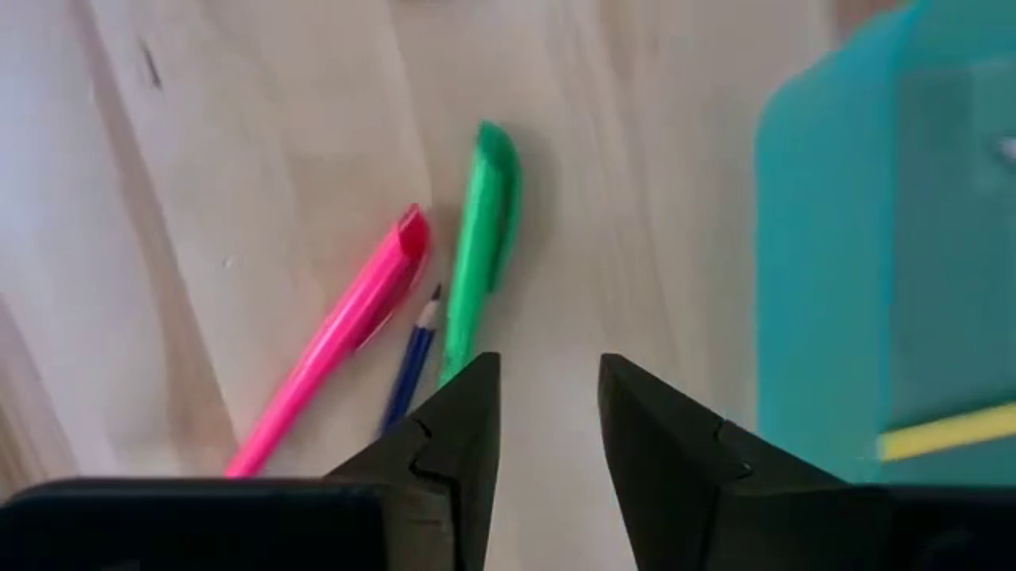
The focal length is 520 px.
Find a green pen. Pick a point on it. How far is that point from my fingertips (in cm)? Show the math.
Where the fingertips would meet: at (559, 379), depth: about 11.0 cm
Green pen: at (492, 205), depth: about 16.1 cm
Ahead = object depth - fingertip depth = 16.1 - 11.0 = 5.1 cm
Right of the fingertips: about -1.6 cm
Down from the fingertips: about -4.6 cm
Straight-line distance = sqrt(ahead^2 + right^2 + down^2) = sqrt(5.1^2 + (-1.6)^2 + (-4.6)^2) = 7.1 cm
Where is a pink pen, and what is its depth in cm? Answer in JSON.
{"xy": [383, 284], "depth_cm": 16.4}
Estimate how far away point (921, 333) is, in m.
0.181
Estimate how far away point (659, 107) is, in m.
0.164
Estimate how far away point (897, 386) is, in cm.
18.5
